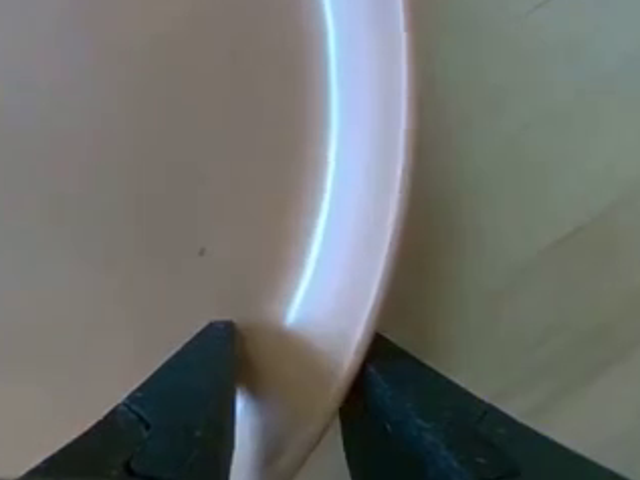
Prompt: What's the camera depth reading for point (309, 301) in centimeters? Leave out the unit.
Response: 10.1

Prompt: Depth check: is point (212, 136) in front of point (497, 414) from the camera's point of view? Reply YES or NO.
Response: NO

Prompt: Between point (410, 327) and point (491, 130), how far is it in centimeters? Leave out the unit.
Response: 3.3

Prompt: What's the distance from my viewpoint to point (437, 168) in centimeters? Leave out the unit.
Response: 10.2

